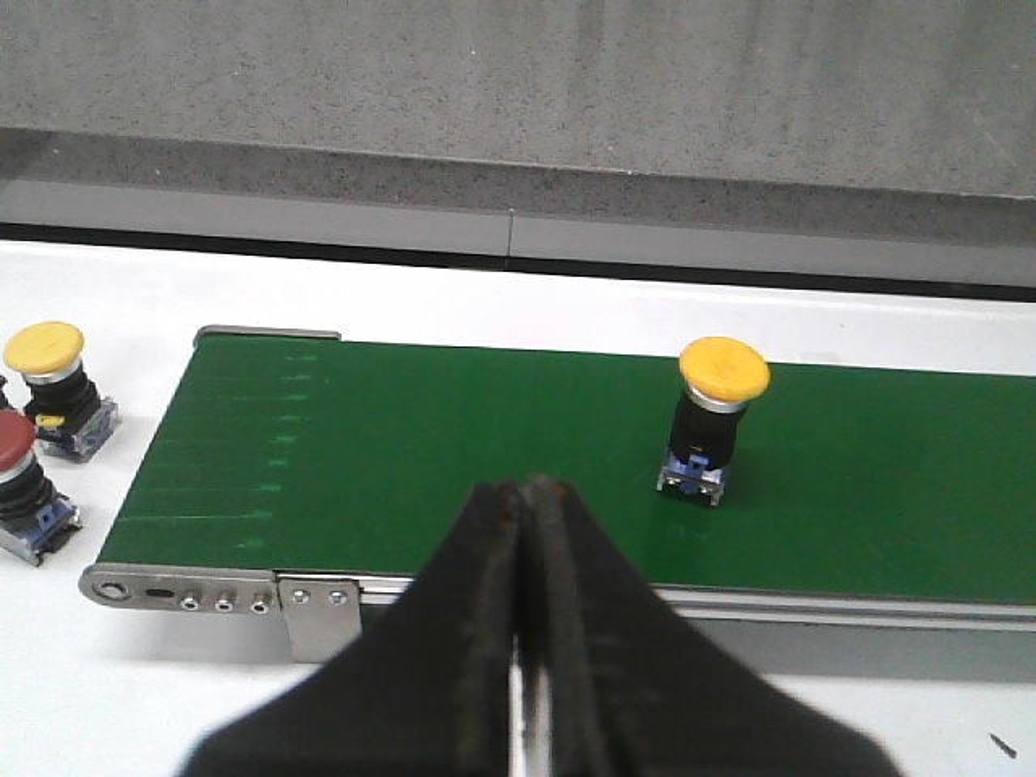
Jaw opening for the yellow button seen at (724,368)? 3.7 cm, roughly.
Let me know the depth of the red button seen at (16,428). The depth is 37.5 cm.
